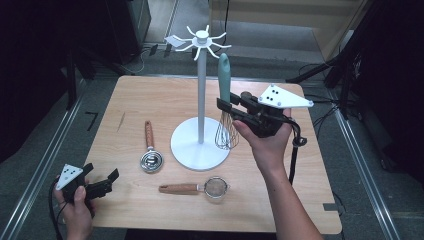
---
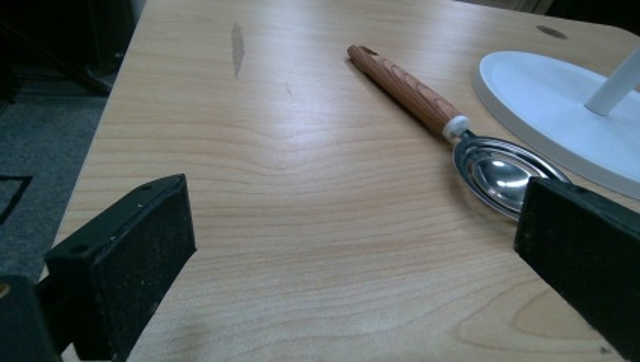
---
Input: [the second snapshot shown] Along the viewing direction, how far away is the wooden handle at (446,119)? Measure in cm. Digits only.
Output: 20.8
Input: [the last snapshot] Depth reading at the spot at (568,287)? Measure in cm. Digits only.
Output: 7.2
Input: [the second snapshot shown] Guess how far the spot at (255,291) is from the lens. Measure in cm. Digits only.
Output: 12.2
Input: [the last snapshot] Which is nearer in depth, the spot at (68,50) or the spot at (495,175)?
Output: spot at (495,175)
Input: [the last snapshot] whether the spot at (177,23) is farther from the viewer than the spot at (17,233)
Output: no
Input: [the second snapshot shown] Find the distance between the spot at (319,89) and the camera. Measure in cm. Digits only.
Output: 23.3
